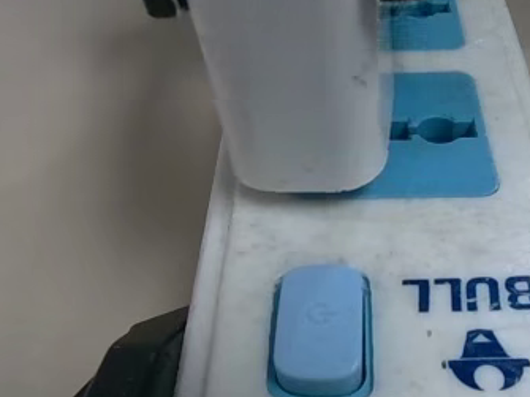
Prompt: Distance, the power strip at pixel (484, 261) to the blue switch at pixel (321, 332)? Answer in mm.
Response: Close to 26 millimetres.

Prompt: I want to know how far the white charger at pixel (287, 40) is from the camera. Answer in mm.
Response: Close to 70 millimetres.

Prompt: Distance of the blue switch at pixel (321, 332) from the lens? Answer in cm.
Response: 8 centimetres, roughly.

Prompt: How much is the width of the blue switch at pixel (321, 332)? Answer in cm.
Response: Looks like 1 centimetre.

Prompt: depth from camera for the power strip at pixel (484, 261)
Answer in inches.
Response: I'd say 3 inches.

